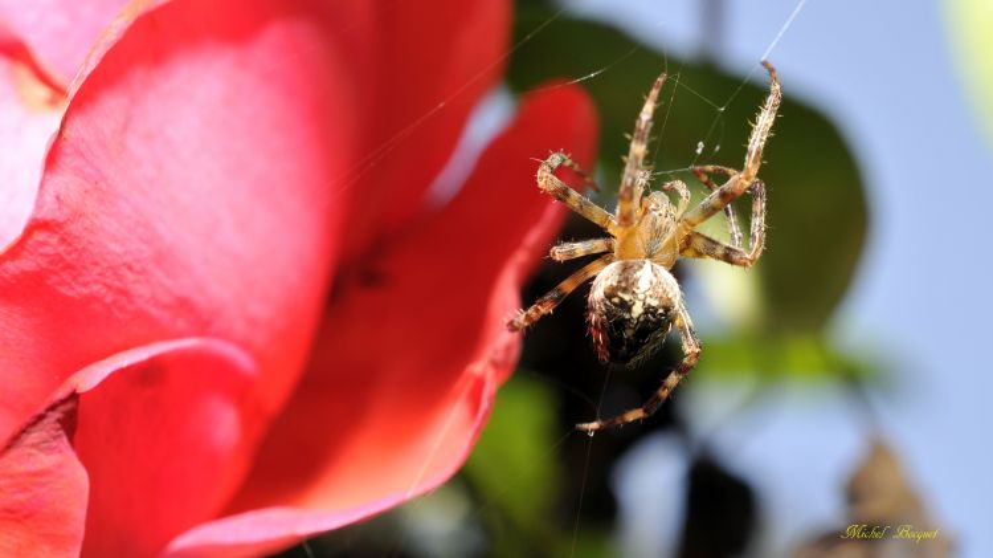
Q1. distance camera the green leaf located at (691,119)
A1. About 18.3cm from the camera.

